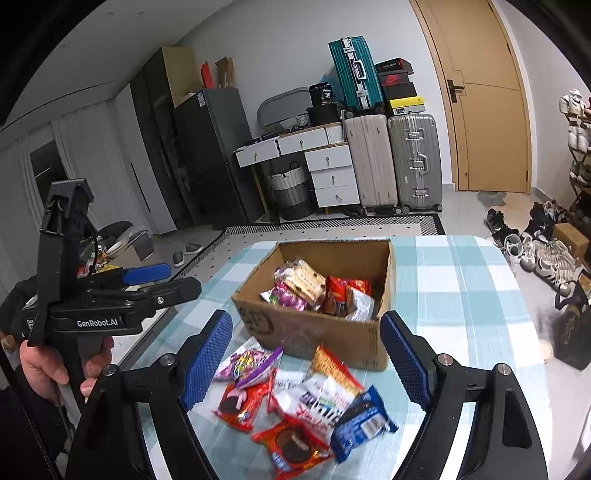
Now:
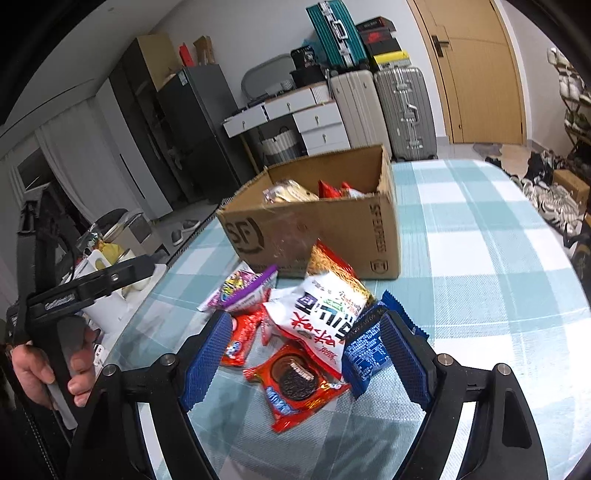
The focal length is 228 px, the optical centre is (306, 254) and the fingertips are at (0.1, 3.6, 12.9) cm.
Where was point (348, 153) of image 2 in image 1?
[357, 242]
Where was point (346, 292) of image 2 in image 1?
[340, 393]
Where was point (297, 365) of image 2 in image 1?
[297, 438]
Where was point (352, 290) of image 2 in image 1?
[345, 391]
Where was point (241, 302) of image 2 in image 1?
[252, 381]
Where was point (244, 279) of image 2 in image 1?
[254, 359]
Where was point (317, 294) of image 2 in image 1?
[317, 394]
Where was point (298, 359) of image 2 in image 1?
[297, 433]
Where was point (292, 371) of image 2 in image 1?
[292, 442]
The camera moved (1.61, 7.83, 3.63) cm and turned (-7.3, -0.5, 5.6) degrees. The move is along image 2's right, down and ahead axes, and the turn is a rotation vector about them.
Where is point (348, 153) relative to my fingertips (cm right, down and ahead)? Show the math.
Same point in image 1: (357, 242)
Lens distortion: too large to triangulate
Estimated depth: about 30.4 cm
Right of the camera: about 6.2 cm
Down from the camera: about -14.9 cm
From the fingertips = (right, down, depth) - fingertips = (6.2, -14.9, 30.4) - (0.1, 3.6, 12.9) = (6.1, -18.5, 17.5) cm
Would the fingertips close on that exact spot? no
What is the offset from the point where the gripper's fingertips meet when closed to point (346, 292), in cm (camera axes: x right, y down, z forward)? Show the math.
Same point in image 1: (340, 393)
Lens distortion: too large to triangulate
Estimated depth: about 17.3 cm
Right of the camera = (x - centre x) * depth / focal length = (346 - 306) * 17.3 / 228 = 3.0 cm
Down from the camera = (y - centre y) * depth / focal length = (292 - 254) * 17.3 / 228 = 2.9 cm
From the fingertips = (right, down, depth) - fingertips = (3.0, 2.9, 17.3) - (0.1, 3.6, 12.9) = (2.9, -0.7, 4.4) cm
Would the fingertips close on that exact spot? no
